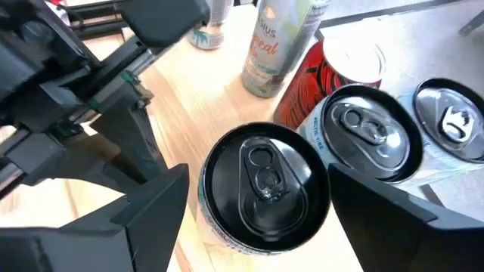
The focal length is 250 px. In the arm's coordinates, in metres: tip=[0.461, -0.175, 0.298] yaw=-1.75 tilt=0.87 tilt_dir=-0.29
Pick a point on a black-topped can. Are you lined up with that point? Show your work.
Black-topped can: at (265, 185)
Where the gripper would land if it went straight down: (264, 176)
Gap right in the picture ≈ -0.001 m
Gap up in the picture ≈ -0.005 m
Picture right, in the arm's axes = (cos(yaw), sin(yaw)) = (cos(-1.75), sin(-1.75)) = (-0.178, -0.984)
Picture up, in the arm's axes = (-sin(yaw), cos(yaw)) = (0.984, -0.178)
Move = gap right × picture right + gap up × picture up = -0.001 × (-0.178, -0.984) + (-0.005) × (0.984, -0.178) = (-0.005, 0.002) m
Target = tip + move = (0.461, -0.175) + (-0.005, 0.002) = (0.456, -0.173) m
Length of the move = √((-0.005)² + 0.002²) = 0.005 m
Lined up (within 0.02 m)? 0.005 < 0.02, so yes
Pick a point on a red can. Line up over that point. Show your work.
Red can: at (344, 65)
Where the gripper would land if it went straight down: (264, 176)
Gap right in the picture ≈ 0.070 m
Gap up in the picture ≈ 0.098 m
Picture right, in the arm's axes = (cos(yaw), sin(yaw)) = (cos(-1.75), sin(-1.75)) = (-0.178, -0.984)
Picture up, in the arm's axes = (-sin(yaw), cos(yaw)) = (0.984, -0.178)
Move = gap right × picture right + gap up × picture up = 0.070 × (-0.178, -0.984) + 0.098 × (0.984, -0.178) = (0.084, -0.086) m
Target = tip + move = (0.461, -0.175) + (0.084, -0.086) = (0.545, -0.261) m
Length of the move = √(0.084² + (-0.086)²) = 0.120 m
Already lined up (within 0.02 m)? 0.120 ≥ 0.02, so no
